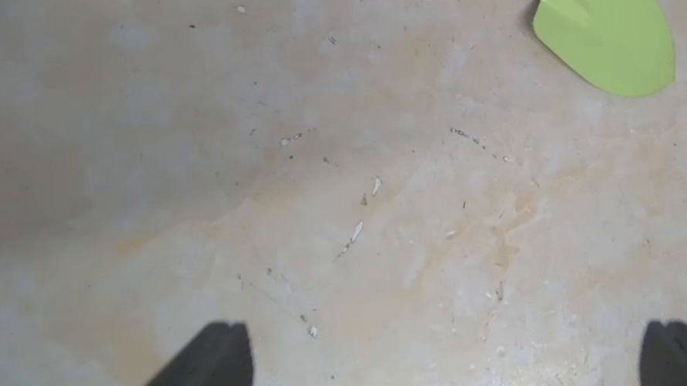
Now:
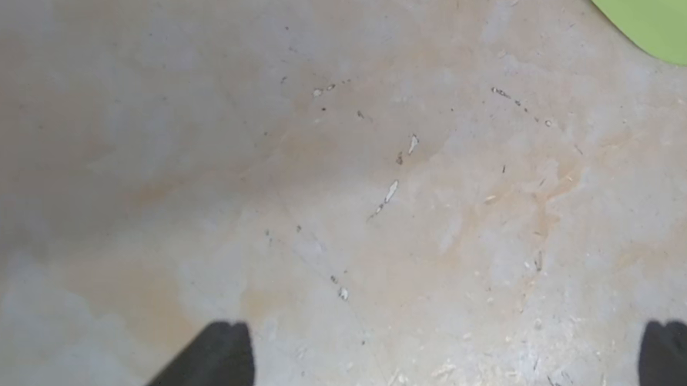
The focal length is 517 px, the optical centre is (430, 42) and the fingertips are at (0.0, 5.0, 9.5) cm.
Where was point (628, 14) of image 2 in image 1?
[578, 52]
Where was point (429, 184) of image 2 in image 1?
[393, 222]
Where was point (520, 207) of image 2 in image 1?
[480, 240]
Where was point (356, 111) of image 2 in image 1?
[322, 158]
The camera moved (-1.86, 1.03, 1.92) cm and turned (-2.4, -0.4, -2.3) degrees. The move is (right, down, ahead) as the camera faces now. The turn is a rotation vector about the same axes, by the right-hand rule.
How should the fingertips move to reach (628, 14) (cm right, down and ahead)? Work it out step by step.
In image 1: (578, 52)
Lens distortion: small
Corrected for the turn = (578, 52) rotated by (2.4, 0.4, 2.3) degrees = (582, 36)
Shift in x = 582 - 628 = -46 px
Pixels from centre = 582 - 430 = 152 px
Depth = (focal length × move right - pixels from centre × move ahead) / shift = (517 × (-1.86) - 152 × 1.92) / (-46) = (-961.62 - 291.84) / (-46) = -1253.46 / (-46) = 27.2 cm
Right of the camera = (x - centre x) × depth / focal length = (628 - 430) × 27.2 / 517 = 10.4 cm
Down from the camera = (y - centre y) × depth / focal length = (14 - 42) × 27.2 / 517 = -1.5 cm
Offset = (right, down, depth) - fingertips = (10.4, -1.5, 27.2) - (0.0, 5.0, 9.5) = (10.4, -6.5, 17.7) cm
Between the fingers? no
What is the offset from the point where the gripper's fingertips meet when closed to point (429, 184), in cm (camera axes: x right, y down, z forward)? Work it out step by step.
In image 1: (393, 222)
Lens distortion: small
Corrected for the turn = (393, 222) rotated by (2.4, 0.4, 2.3) degrees = (390, 196)
Shift in x = 390 - 429 = -39 px
Pixels from centre = 390 - 430 = -40 px
Depth = (focal length × move right - pixels from centre × move ahead) / shift = (517 × (-1.86) - (-40) × 1.92) / (-39) = (-961.62 - (-76.8)) / (-39) = -884.82 / (-39) = 22.7 cm
Right of the camera ≈ -0.1 cm
Down from the camera ≈ 5.8 cm
Offset = (right, down, depth) - fingertips = (-0.1, 5.8, 22.7) - (0.0, 5.0, 9.5) = (-0.1, 0.8, 13.2) cm
Between the fingers? no
